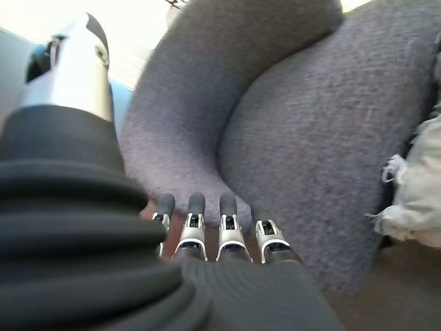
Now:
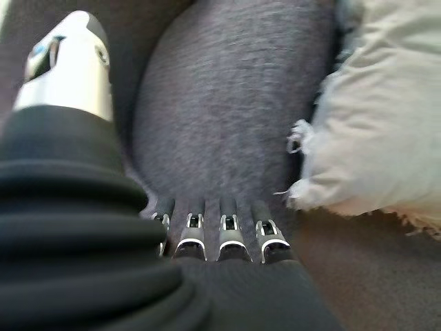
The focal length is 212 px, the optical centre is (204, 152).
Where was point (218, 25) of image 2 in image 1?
[321, 73]
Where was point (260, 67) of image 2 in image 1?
[362, 108]
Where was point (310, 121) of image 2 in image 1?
[405, 157]
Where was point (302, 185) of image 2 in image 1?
[395, 209]
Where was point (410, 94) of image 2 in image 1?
out of view
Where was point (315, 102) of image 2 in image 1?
[412, 142]
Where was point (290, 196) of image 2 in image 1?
[381, 218]
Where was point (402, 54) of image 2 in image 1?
out of view
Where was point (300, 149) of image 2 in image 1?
[394, 179]
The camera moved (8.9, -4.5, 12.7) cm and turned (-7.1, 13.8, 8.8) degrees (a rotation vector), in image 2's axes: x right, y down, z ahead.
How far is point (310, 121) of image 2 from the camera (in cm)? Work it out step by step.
Same point in image 1: (405, 157)
Lens distortion: too large to triangulate
Depth by eye ≈ 34.6 cm
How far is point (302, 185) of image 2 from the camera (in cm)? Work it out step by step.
Same point in image 1: (395, 209)
Lens distortion: too large to triangulate
Depth by eye ≈ 30.5 cm
